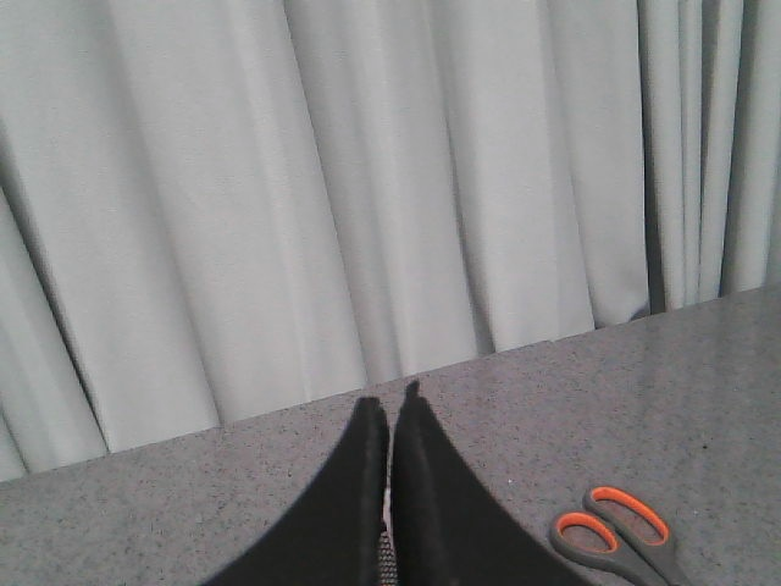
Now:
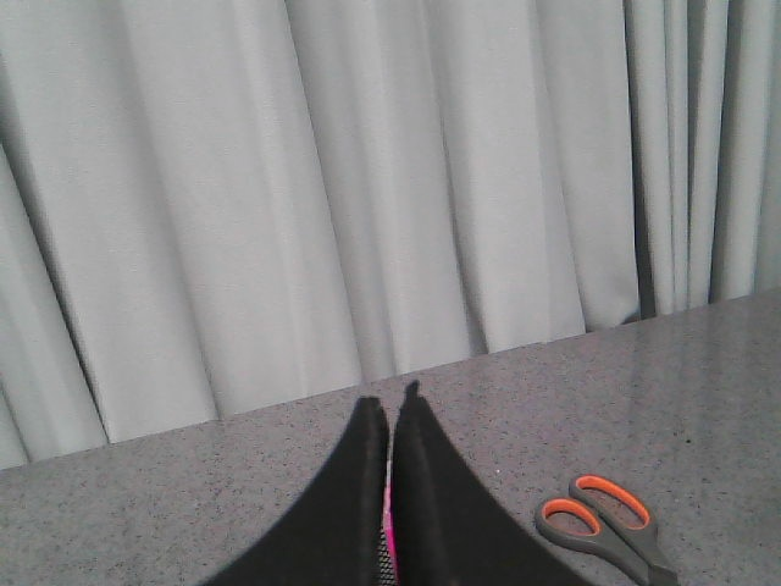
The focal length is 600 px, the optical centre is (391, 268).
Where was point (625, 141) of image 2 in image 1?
[635, 131]
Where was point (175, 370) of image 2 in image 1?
[175, 378]
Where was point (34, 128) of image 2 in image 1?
[21, 133]
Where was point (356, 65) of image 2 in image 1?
[357, 59]
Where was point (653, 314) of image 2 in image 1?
[663, 309]
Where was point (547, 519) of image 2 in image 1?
[561, 534]
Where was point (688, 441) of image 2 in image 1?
[705, 447]
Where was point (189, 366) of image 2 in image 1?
[190, 374]
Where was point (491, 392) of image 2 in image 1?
[499, 395]
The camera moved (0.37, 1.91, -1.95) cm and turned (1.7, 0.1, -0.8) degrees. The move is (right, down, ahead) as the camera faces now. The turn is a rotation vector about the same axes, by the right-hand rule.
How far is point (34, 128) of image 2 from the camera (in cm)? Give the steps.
Same point in image 1: (21, 133)
Lens distortion: small
Corrected for the turn = (21, 133) rotated by (-1.7, -0.1, 0.8) degrees = (24, 146)
Disparity in y = 146 - 128 = 18 px
Pixels from centre = 146 - 268 = -122 px
Depth = (focal length * move down - pixels from centre * move ahead) / disparity = (600 * 1.91 - (-122) * (-1.95)) / 18 = (1146 - 237.9) / 18 = 908.1 / 18 = 50.5 cm
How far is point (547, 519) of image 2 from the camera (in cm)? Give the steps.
Same point in image 1: (561, 534)
Lens distortion: small
Corrected for the turn = (561, 534) rotated by (-1.7, -0.1, 0.8) degrees = (558, 558)
Disparity in y = 558 - 519 = 39 px
Pixels from centre = 558 - 268 = 290 px
Depth = (focal length * move down - pixels from centre * move ahead) / disparity = (600 * 1.91 - 290 * (-1.95)) / 39 = (1146 - (-565.5)) / 39 = 1711.5 / 39 = 43.9 cm
